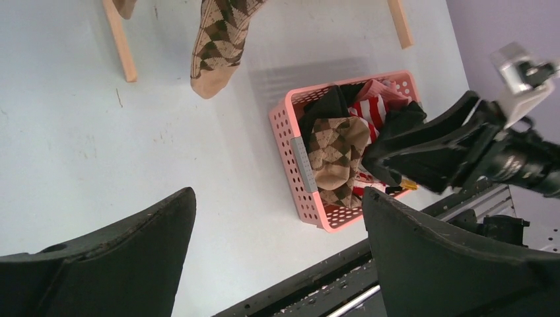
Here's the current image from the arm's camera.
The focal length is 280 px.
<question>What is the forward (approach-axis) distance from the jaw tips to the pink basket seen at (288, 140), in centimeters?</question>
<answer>That'd be 20.6 centimeters.</answer>
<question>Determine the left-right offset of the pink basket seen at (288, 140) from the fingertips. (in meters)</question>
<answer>Roughly 0.013 meters right.</answer>
